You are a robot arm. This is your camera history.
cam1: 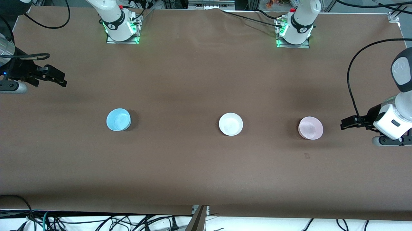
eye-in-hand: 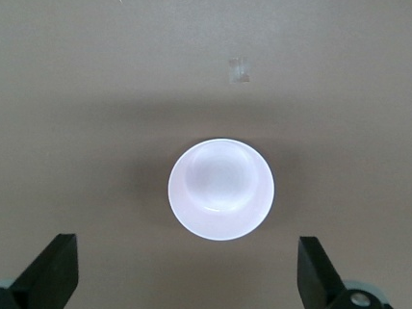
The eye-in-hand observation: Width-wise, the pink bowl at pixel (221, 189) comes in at 123 mm.
